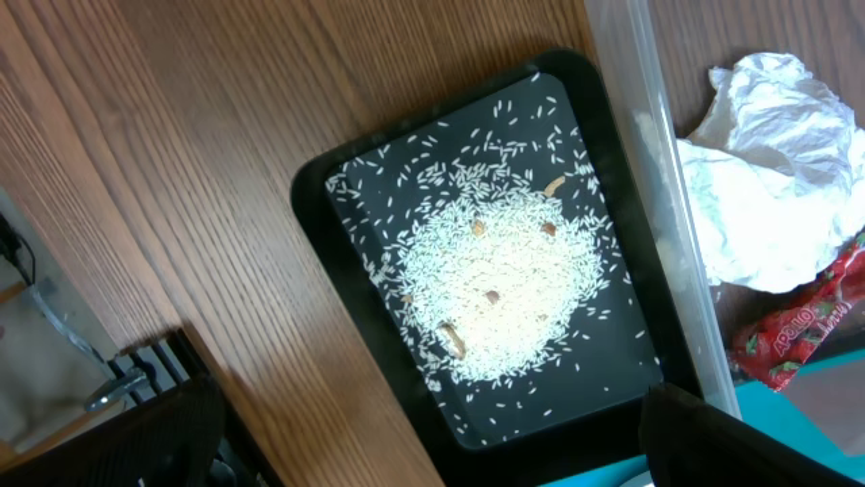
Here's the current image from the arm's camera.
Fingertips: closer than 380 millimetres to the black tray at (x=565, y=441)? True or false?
true
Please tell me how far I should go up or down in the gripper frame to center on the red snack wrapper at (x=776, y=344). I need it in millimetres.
down: 102 millimetres
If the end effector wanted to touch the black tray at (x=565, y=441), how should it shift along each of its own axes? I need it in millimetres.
right: 101 millimetres / down: 211 millimetres / forward: 164 millimetres
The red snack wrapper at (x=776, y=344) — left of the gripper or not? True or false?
false
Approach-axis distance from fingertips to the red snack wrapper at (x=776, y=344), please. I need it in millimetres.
145 millimetres
